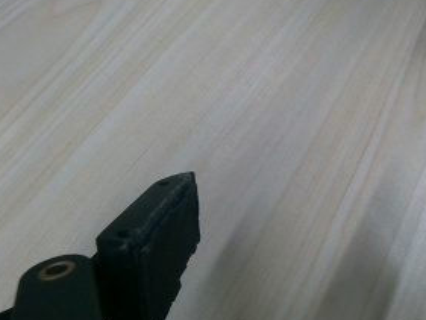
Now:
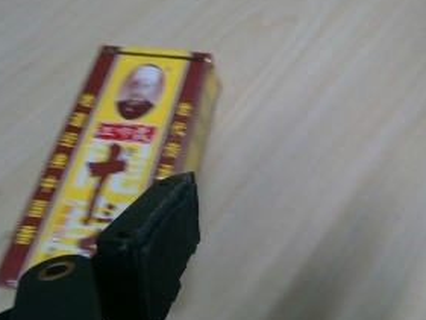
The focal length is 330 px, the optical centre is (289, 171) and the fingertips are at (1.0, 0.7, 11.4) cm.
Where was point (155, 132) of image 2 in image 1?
out of view
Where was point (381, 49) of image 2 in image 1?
[205, 33]
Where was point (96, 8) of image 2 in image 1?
out of view
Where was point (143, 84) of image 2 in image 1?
out of view
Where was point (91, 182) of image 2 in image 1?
out of view
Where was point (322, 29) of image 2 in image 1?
[133, 13]
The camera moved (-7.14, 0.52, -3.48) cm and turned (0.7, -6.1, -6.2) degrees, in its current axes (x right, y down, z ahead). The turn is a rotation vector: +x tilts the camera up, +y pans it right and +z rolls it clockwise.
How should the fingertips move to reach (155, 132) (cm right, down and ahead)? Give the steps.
In image 1: out of view, so can't triangulate
Estimated depth ≈ 14.6 cm
Right of the camera = (x - centre x) * depth / focal length = (155 - 289) * 14.6 / 330 = -5.9 cm
Down from the camera = (y - centre y) * depth / focal length = (132 - 171) * 14.6 / 330 = -1.7 cm
Offset = (right, down, depth) - fingertips = (-5.9, -1.7, 14.6) - (1.0, 0.7, 11.4) = (-6.9, -2.4, 3.2) cm
Would closing now pinch that exact spot? no
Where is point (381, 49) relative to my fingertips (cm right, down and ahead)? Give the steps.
In image 1: (205, 33)
Lens distortion: small
With the camera's turn undone = (205, 33) rotated by (-0.7, 6.1, 6.2) degrees = (256, 34)
Shift in x = 256 - 381 = -125 px
Pixels from centre = 256 - 289 = -33 px
Depth = (focal length * move right - pixels from centre * move ahead) / shift = (330 * (-7.14) - (-33) * (-3.48)) / (-125) = (-2356.2 - 114.84) / (-125) = -2471.04 / (-125) = 19.8 cm
Right of the camera = (x - centre x) * depth / focal length = (381 - 289) * 19.8 / 330 = 5.5 cm
Down from the camera = (y - centre y) * depth / focal length = (49 - 171) * 19.8 / 330 = -7.3 cm
Offset = (right, down, depth) - fingertips = (5.5, -7.3, 19.8) - (1.0, 0.7, 11.4) = (4.5, -8.0, 8.4) cm
Would closing now pinch that exact spot? no
